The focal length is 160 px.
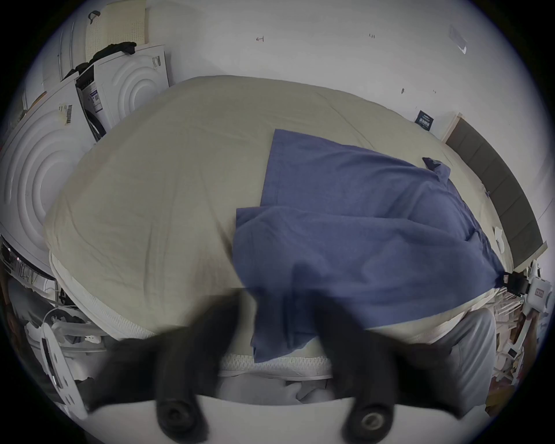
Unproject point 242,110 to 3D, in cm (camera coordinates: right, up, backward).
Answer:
(-9.2, 29.0, -35.5)

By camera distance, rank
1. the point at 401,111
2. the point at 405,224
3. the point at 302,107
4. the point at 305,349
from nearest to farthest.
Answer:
1. the point at 305,349
2. the point at 405,224
3. the point at 302,107
4. the point at 401,111

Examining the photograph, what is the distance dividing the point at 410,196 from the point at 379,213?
0.111 m

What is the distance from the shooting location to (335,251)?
0.571 feet

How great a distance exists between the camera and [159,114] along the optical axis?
0.350 metres

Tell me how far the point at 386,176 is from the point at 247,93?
51.5cm

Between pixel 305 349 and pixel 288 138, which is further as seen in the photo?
pixel 288 138

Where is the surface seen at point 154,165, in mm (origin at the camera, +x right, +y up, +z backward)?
(-222, 103, -230)

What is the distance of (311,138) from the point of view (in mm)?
304

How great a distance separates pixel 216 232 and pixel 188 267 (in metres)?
0.051

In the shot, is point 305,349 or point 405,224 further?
point 405,224

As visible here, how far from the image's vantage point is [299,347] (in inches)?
5.05

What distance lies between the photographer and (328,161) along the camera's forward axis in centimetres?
26.8

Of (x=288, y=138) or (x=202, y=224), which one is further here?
(x=288, y=138)

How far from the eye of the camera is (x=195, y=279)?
151 mm

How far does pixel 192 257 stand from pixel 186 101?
556 millimetres

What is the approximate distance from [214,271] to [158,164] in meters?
0.227

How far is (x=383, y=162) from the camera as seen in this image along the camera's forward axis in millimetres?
295

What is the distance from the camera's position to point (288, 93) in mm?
492

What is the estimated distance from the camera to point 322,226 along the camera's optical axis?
0.627 ft

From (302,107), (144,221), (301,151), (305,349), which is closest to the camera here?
(305,349)

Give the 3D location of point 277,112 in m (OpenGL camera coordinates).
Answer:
(-0.001, 0.283, -0.362)

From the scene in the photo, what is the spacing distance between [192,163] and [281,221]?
18.1 cm
